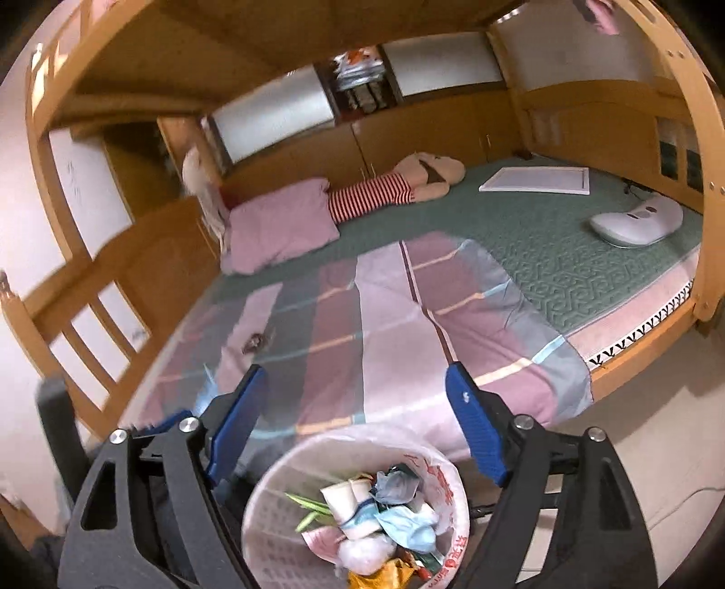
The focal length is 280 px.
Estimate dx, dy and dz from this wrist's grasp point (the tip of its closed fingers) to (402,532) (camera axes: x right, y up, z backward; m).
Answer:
(0.052, -0.256, -0.117)

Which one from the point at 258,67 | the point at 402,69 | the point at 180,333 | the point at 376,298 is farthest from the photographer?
the point at 402,69

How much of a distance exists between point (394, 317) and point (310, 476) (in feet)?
1.15

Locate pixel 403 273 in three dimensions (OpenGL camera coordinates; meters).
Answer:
(0.115, 0.053, -0.714)

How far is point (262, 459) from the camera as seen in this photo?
39.0 cm

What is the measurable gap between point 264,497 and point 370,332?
0.37 meters

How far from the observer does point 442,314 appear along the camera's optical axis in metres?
0.53

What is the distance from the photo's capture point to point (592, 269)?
1.474 ft

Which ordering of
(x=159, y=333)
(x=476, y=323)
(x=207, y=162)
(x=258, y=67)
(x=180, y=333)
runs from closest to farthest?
(x=476, y=323)
(x=159, y=333)
(x=180, y=333)
(x=258, y=67)
(x=207, y=162)

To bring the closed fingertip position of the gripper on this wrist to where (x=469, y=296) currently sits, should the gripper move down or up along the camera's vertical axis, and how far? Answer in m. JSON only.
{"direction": "up", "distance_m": 0.030}

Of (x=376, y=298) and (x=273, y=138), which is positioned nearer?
(x=376, y=298)

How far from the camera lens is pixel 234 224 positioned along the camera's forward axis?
3.907 feet

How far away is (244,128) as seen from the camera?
142.5 centimetres

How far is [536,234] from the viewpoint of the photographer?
2.109ft

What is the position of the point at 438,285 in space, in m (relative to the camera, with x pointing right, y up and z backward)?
(0.179, 0.019, -0.616)

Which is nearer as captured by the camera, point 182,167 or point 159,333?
point 159,333

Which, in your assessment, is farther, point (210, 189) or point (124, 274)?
point (210, 189)

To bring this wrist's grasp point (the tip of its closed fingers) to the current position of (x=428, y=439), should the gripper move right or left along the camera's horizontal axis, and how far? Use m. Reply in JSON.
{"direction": "right", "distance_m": 0.096}

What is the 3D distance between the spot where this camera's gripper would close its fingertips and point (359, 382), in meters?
0.35

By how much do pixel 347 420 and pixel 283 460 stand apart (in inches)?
4.66

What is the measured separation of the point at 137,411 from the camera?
1.875ft

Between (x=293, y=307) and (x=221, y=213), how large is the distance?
0.96m

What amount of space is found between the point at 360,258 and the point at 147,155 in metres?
2.97

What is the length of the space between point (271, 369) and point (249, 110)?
5.277ft

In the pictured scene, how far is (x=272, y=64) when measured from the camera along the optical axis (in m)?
1.03

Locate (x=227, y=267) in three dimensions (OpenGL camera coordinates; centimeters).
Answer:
(-63.3, 12.8, -123.7)

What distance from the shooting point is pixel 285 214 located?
119.8cm
